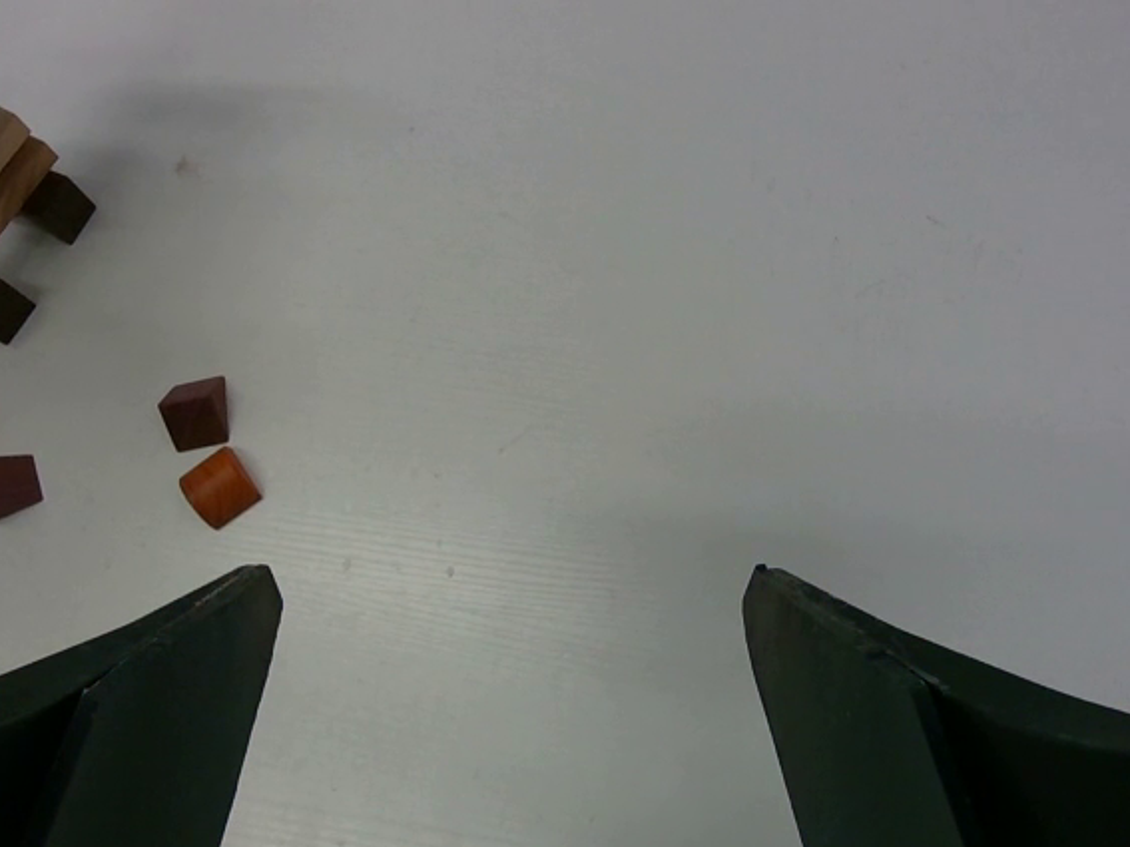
A puck slides from the reddish-brown block @ (196, 407) horizontally toward the left border of the image. Will it go over the image's central vertical line?
=> no
The reddish-brown block @ (196, 407) sits toward which compass direction, east or west, if this photo was taken with the camera level and looking north?
=> west
